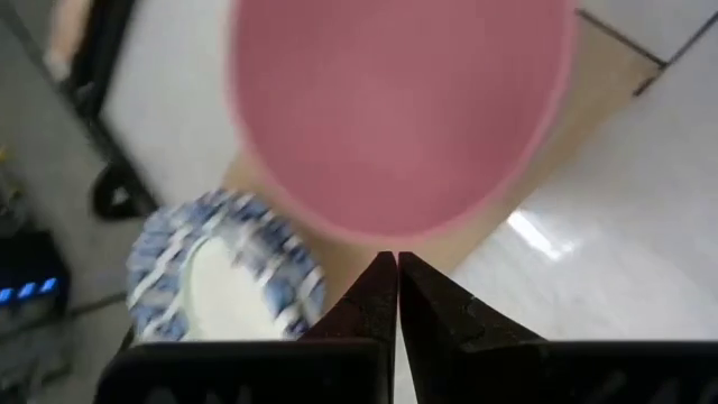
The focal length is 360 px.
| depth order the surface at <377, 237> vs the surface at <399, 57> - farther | surface at <399, 57> |
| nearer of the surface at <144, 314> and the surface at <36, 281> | surface at <144, 314> |
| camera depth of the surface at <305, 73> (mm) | 197 |
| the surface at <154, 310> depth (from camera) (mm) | 314 |
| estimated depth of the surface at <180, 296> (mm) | 322 |
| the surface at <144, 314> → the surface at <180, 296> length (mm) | 31 |
